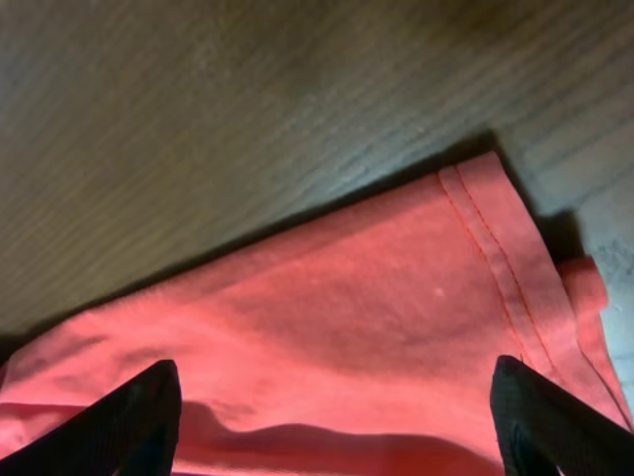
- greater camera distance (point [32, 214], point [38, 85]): point [32, 214]
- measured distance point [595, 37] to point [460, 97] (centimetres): 4
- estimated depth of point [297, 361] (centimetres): 18
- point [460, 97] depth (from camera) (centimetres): 13
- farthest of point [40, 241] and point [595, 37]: point [40, 241]
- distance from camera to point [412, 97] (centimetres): 13
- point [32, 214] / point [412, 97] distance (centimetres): 18
